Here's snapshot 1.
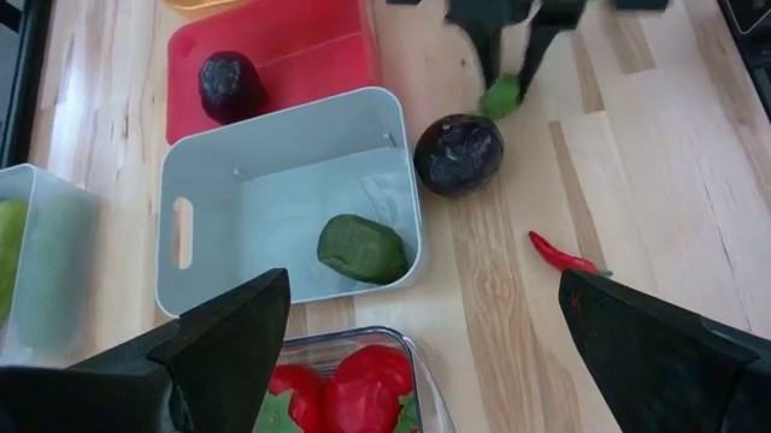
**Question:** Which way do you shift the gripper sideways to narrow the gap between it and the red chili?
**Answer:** right

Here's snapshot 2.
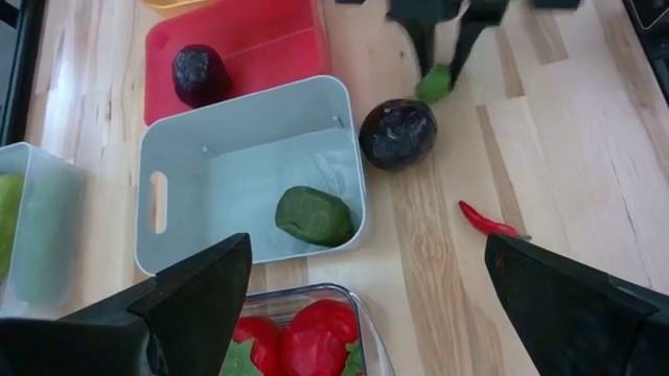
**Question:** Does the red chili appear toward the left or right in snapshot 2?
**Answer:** right

